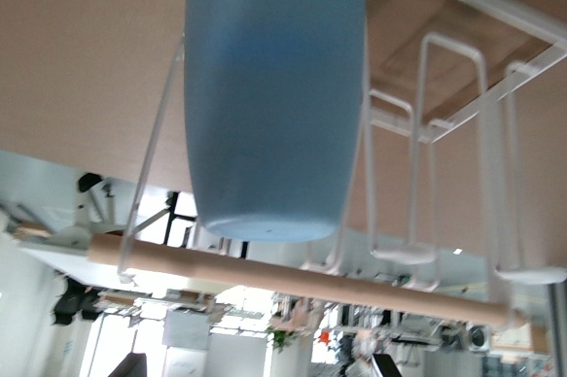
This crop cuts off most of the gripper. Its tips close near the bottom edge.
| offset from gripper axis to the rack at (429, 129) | Right by 5 inches, up by 5 inches. |
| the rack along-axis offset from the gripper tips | 7 inches. |
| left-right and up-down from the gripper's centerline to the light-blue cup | Right by 0 inches, up by 4 inches. |
